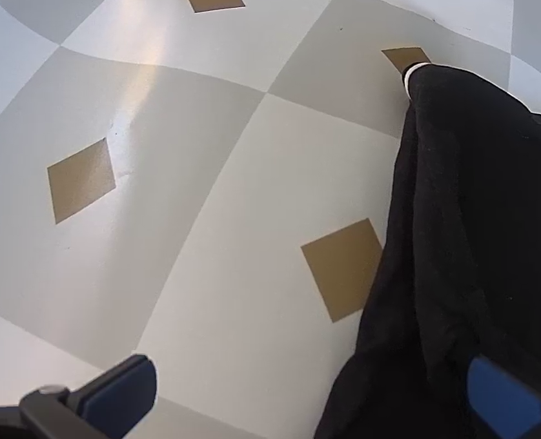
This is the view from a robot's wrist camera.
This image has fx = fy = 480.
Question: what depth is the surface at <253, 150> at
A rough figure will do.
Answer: 0.28 meters

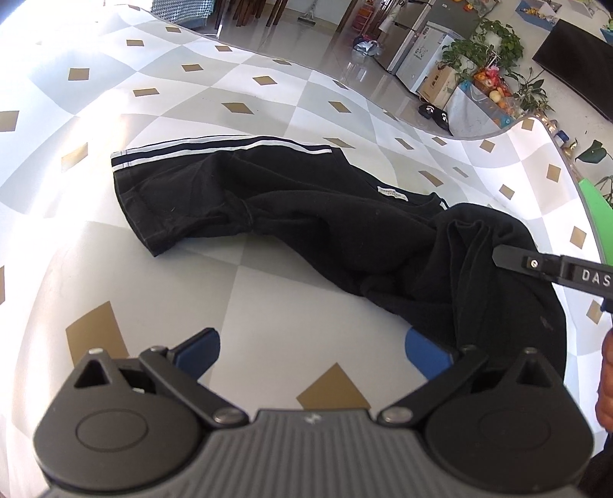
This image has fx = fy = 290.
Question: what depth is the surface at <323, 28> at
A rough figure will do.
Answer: 3.17 meters

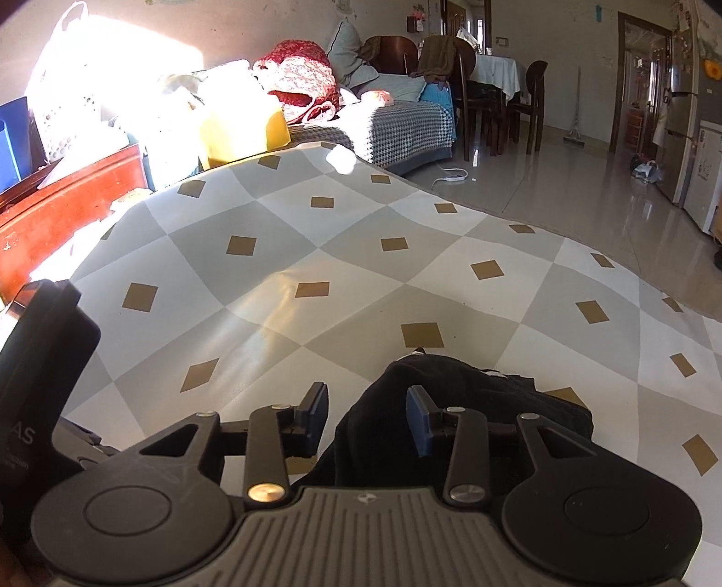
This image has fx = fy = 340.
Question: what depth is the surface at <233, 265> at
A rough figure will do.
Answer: 0.51 meters

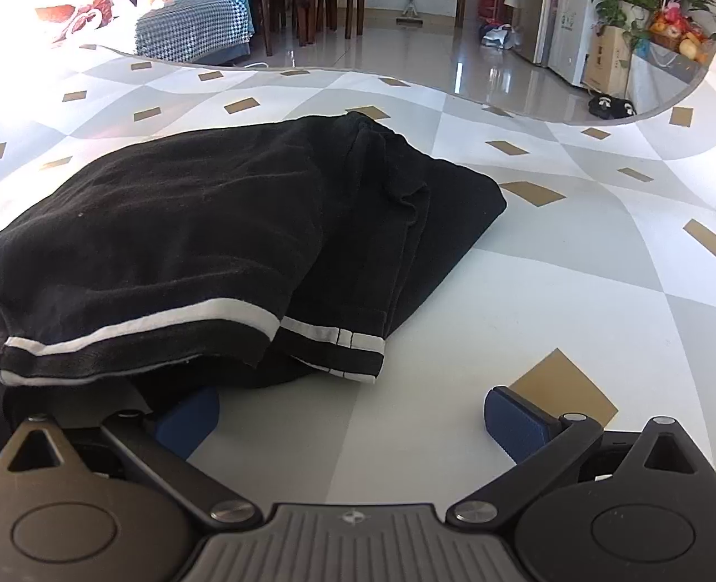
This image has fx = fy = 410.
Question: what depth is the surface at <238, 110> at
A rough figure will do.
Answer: 0.48 meters

